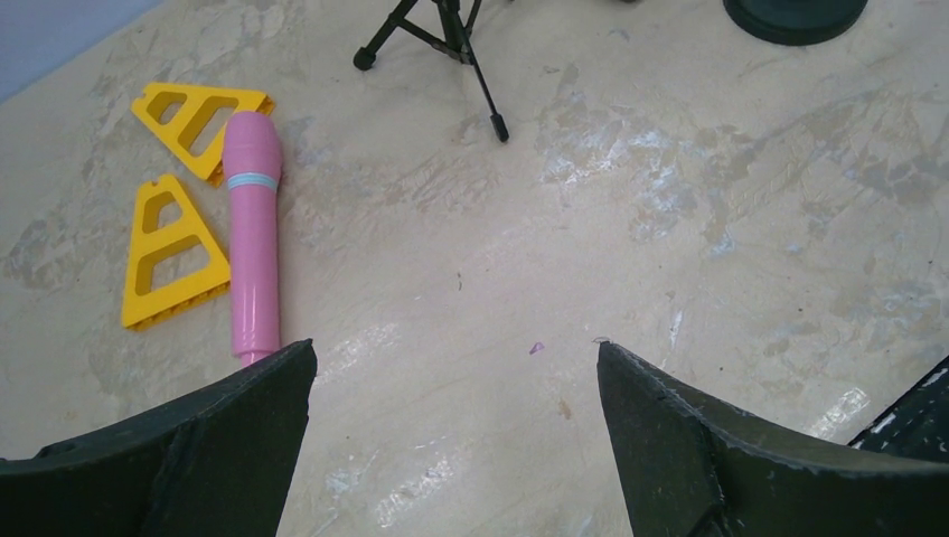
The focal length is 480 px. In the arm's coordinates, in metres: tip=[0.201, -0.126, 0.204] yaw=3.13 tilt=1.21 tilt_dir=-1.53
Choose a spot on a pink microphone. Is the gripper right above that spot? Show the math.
Pink microphone: pixel (252, 157)
Where the gripper would land: (508, 407)
Offset right in the picture ≈ -0.196 m
Offset up in the picture ≈ 0.190 m
Picture right, in the arm's axes = (cos(yaw), sin(yaw)) = (cos(3.13), sin(3.13)) = (-1.000, 0.012)
Picture up, in the arm's axes = (-sin(yaw), cos(yaw)) = (-0.012, -1.000)
Move = offset right * picture right + offset up * picture up = -0.196 * (-1.000, 0.012) + 0.190 * (-0.012, -1.000) = (0.194, -0.192) m
New position = tip + move = (0.201, -0.126) + (0.194, -0.192) = (0.395, -0.318) m
Length of the move = sqrt(0.194^2 + (-0.192)^2) = 0.273 m
Lined up (within 0.02 m)? 0.273 >= 0.02, so no
